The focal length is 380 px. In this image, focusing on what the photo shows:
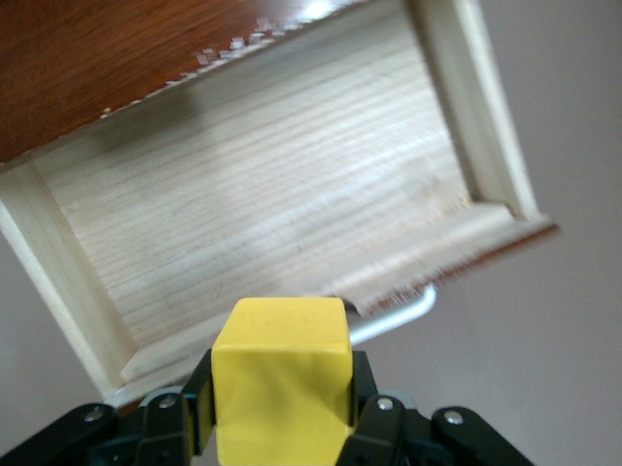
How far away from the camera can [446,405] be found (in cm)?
43.7

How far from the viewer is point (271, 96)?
0.28m

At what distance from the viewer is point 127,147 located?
0.28 m

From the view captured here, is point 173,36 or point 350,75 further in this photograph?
point 350,75

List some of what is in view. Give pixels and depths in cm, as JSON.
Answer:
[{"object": "drawer", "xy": [272, 184], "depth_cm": 29.4}, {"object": "block", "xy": [282, 374], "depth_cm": 12.8}, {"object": "handle", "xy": [394, 318], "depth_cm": 27.9}]

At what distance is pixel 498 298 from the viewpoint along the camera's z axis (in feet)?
1.39

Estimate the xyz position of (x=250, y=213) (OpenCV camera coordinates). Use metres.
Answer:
(-0.050, -0.017, 0.296)

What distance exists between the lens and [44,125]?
22.3 cm

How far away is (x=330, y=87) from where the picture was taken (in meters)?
0.29

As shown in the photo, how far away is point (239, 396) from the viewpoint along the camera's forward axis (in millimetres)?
130

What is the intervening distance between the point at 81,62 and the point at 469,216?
279 mm

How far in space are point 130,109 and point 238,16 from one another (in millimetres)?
113

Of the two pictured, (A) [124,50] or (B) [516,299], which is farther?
(B) [516,299]

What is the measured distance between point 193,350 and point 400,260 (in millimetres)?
168

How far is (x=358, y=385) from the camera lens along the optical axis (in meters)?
0.13

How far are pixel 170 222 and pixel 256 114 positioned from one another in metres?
0.11

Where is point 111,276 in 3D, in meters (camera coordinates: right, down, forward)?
(-0.160, 0.033, 0.296)

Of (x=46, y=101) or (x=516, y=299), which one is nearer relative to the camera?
(x=46, y=101)
